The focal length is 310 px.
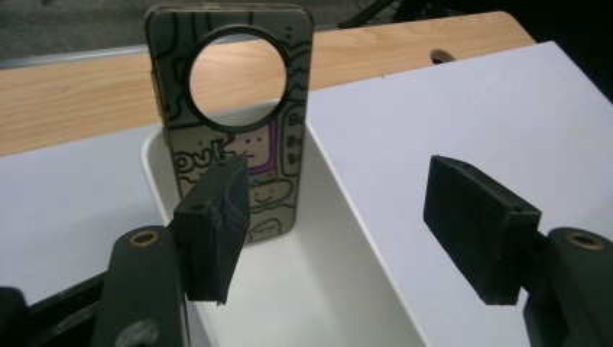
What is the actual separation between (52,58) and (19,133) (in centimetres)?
103.3

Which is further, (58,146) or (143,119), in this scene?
(143,119)

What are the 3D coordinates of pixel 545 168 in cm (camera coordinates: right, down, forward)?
(30.4, -0.6, 39.2)

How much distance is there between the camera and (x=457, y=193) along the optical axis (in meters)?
0.090

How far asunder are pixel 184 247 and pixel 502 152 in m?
0.415

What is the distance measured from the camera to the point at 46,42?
1.051 metres

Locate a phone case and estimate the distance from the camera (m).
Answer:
[233, 114], 0.185 m

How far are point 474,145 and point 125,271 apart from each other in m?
0.399

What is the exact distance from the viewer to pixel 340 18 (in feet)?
5.057

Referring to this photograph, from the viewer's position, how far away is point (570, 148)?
0.425 metres

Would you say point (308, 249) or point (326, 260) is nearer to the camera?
point (326, 260)

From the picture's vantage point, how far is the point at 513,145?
396mm

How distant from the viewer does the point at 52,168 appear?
235 mm

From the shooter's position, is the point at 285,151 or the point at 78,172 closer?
the point at 285,151

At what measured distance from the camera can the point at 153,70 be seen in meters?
0.141

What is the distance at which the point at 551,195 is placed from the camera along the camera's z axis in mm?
373

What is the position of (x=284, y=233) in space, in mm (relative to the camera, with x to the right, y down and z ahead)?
(-17, 49, 252)

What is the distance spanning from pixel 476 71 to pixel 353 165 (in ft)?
0.903
